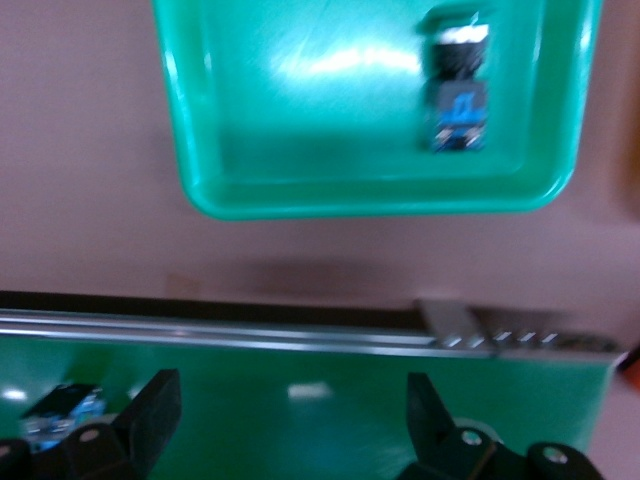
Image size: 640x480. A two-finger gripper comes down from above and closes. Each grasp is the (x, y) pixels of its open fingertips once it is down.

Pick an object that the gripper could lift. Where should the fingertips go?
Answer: [[407, 92], [491, 86]]

